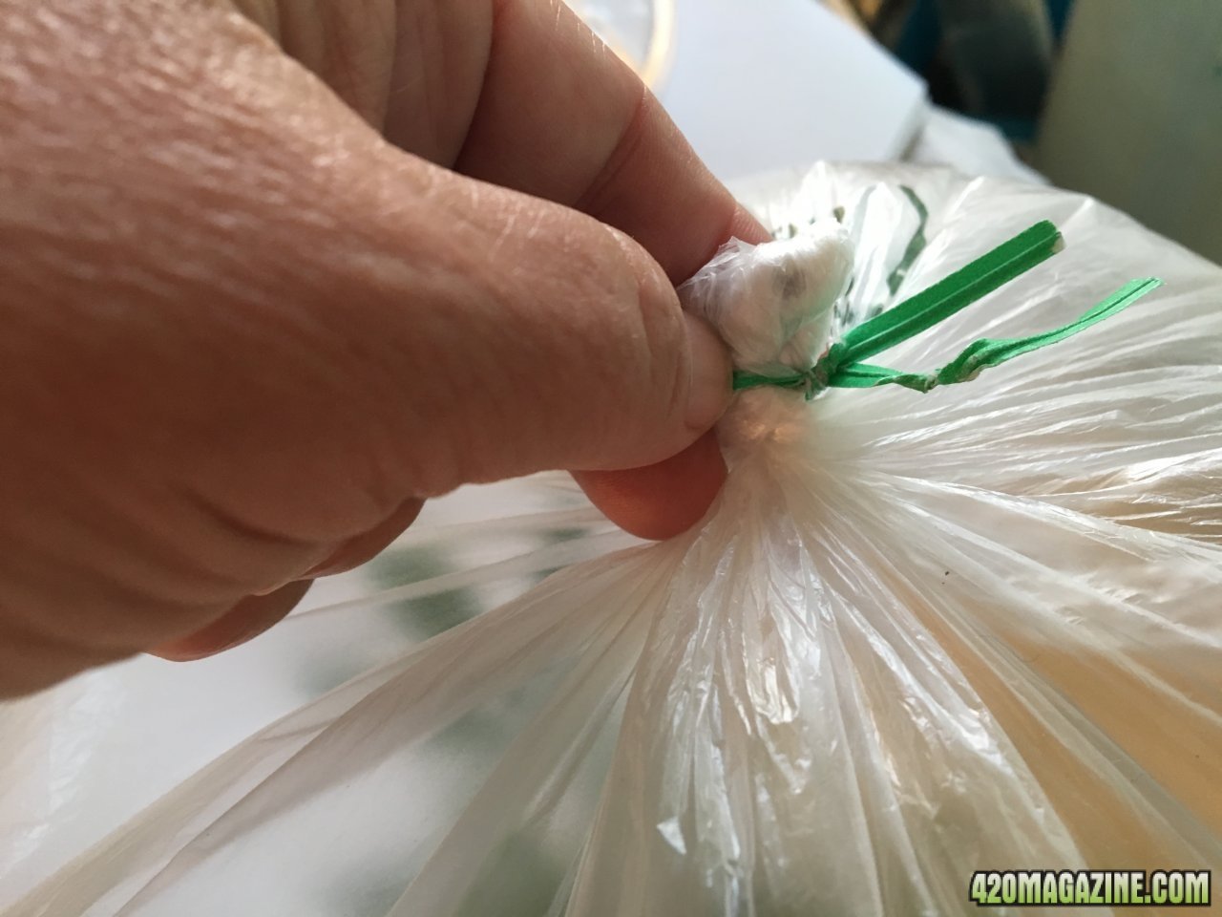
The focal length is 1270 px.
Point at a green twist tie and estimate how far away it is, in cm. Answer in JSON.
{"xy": [938, 312], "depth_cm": 14.2}
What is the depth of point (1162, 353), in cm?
15.9
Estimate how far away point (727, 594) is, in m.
0.144
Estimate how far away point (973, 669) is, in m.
0.135
